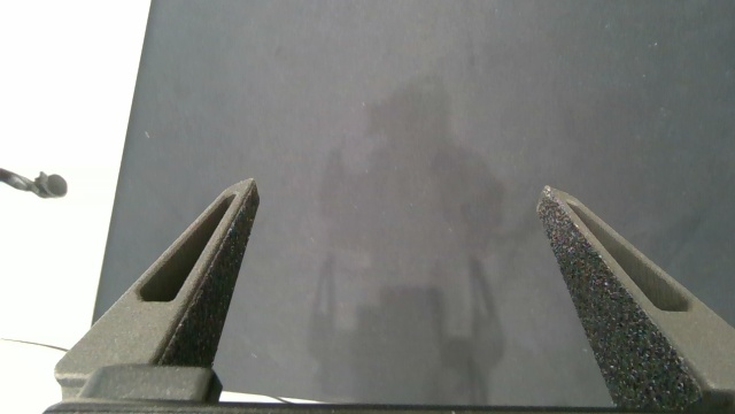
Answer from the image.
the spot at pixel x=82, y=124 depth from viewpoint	31.4 cm
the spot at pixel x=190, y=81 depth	31.0 cm
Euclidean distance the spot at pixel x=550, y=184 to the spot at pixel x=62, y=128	39.8 cm
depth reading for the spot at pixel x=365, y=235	27.2 cm
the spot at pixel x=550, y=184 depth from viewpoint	26.4 cm
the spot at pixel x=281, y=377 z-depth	26.0 cm
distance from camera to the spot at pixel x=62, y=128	31.6 cm
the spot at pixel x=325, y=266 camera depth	27.1 cm
